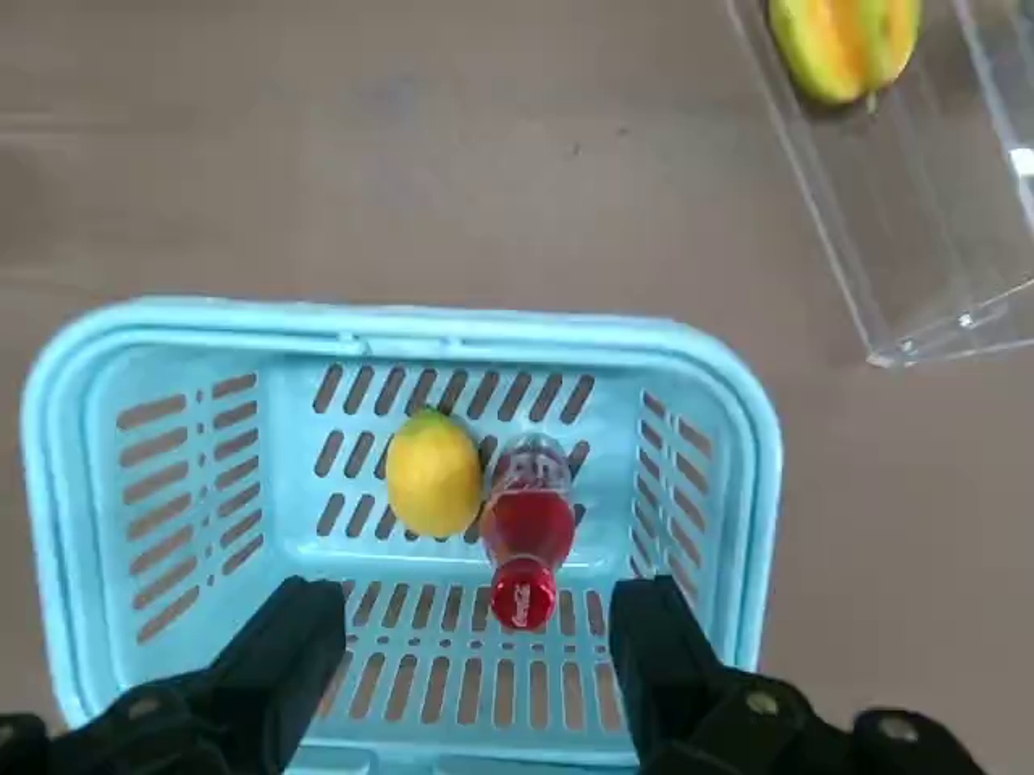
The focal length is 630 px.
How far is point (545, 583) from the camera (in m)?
0.266
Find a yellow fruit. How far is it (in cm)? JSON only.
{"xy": [433, 473], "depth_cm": 39.2}
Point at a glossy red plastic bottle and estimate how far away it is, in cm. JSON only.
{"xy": [527, 532], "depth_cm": 29.9}
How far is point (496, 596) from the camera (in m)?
0.266
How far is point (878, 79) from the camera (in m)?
0.348
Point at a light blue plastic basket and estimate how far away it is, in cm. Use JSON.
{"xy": [711, 486], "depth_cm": 29.1}
